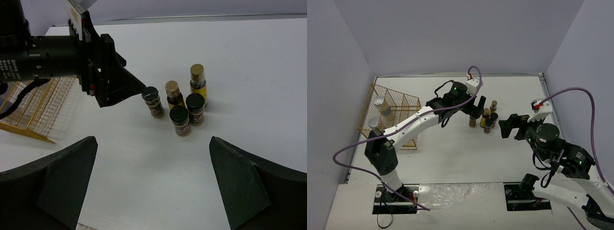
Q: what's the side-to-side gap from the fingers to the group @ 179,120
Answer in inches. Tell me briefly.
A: Estimate: 2.3 in right.
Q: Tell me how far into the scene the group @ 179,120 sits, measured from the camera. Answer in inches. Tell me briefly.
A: 16.0 in, roughly.
